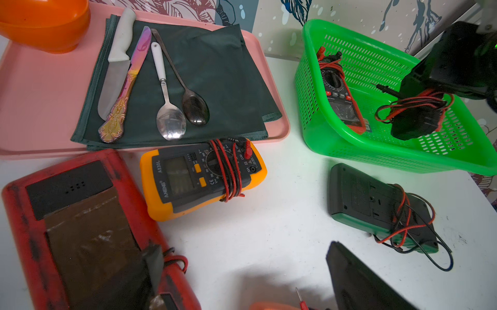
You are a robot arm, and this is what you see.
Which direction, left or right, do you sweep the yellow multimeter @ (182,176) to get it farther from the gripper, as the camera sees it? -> left
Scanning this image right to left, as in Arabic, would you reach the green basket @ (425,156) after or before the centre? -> before
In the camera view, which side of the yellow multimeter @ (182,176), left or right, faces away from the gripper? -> left
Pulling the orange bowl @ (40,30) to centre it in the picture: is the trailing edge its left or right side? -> left
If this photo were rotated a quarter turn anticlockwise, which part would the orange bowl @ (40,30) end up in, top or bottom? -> bottom
